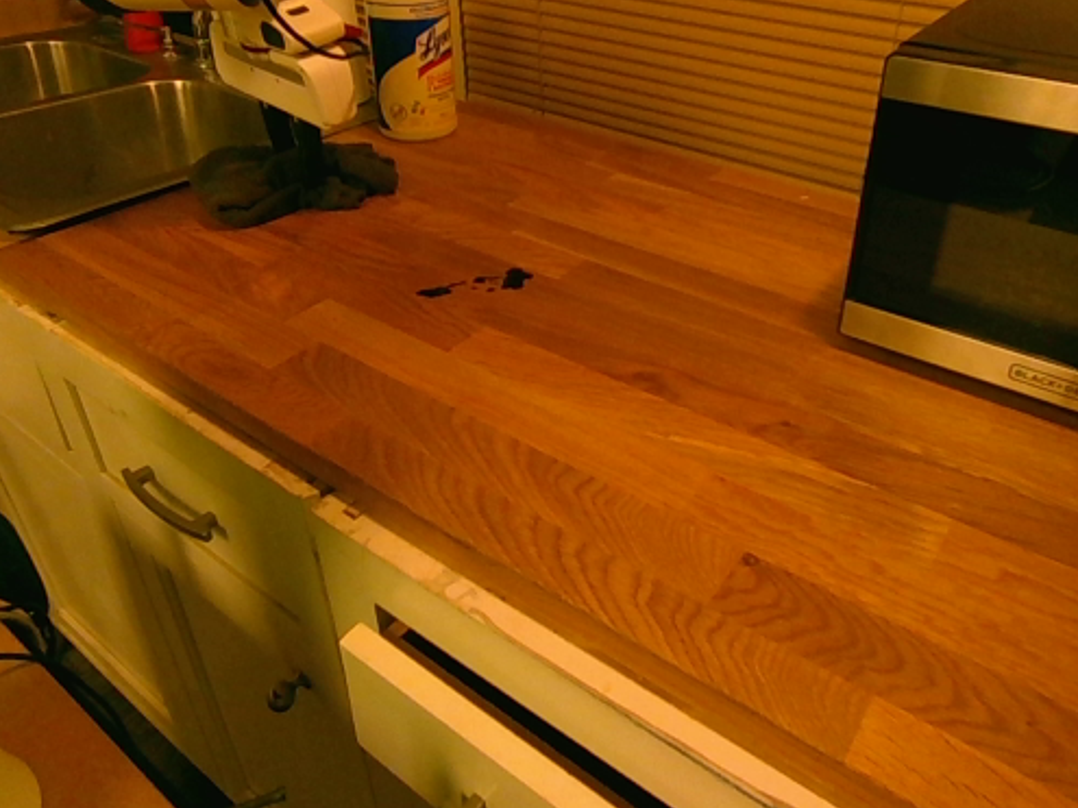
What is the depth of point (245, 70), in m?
0.895
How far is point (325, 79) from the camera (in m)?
0.816
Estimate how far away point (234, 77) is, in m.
0.918
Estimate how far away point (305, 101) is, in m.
0.841
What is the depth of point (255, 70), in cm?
88.0
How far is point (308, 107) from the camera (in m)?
0.844
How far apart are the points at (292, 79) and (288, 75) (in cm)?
0.7
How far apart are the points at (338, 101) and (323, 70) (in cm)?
3.2
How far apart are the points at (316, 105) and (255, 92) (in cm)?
12.1
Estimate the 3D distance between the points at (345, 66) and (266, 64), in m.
0.096
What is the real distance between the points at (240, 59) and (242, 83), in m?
0.029
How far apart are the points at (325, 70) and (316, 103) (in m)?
0.032
